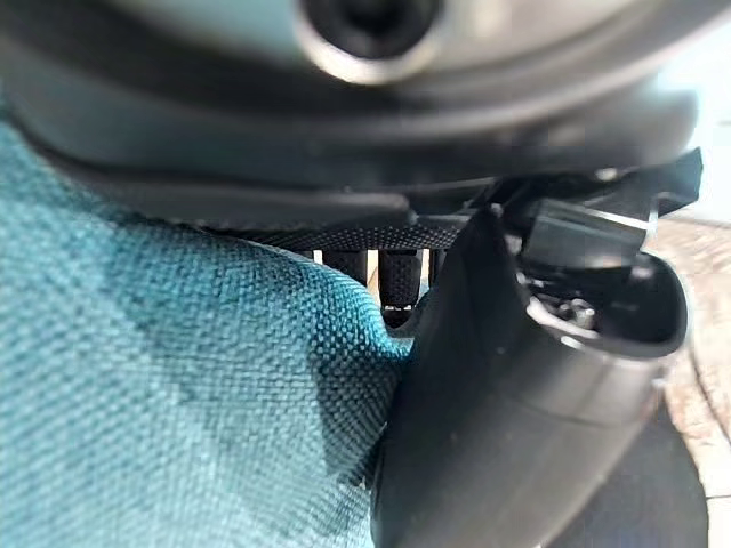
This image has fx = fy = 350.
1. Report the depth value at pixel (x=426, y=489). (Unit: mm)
81 mm
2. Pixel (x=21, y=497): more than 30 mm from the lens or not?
yes
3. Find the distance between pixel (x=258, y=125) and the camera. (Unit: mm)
51 mm
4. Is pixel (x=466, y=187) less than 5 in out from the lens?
yes
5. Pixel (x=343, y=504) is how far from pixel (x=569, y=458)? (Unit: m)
0.054 m
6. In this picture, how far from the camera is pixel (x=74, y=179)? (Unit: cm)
6.2 cm
